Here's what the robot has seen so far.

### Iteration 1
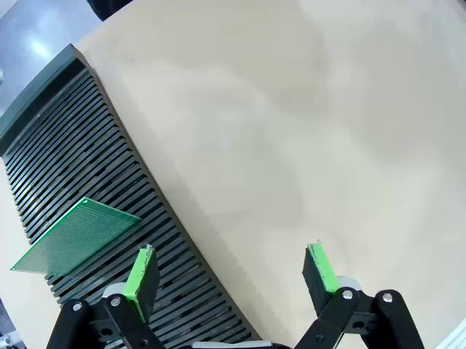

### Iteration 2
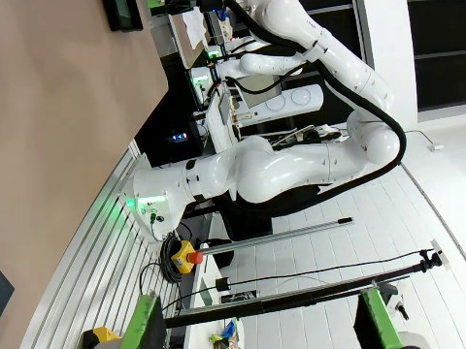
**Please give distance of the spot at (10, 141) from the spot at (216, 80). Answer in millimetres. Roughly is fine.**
That's roughly 1655 mm.

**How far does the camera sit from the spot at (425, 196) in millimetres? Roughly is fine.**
About 3254 mm.

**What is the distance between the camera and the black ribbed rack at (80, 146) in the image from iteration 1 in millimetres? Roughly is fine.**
About 247 mm from the camera.

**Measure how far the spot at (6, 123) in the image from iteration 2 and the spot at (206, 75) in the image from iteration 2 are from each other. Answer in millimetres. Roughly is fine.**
Roughly 1678 mm.

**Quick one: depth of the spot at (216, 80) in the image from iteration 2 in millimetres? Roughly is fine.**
The camera is 1922 mm from the spot at (216, 80) in the image from iteration 2.

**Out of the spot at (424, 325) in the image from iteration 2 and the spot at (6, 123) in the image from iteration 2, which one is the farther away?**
The spot at (424, 325) in the image from iteration 2 is the farther one.

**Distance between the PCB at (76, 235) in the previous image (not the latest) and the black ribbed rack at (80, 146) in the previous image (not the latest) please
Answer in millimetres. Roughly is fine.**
approx 105 mm

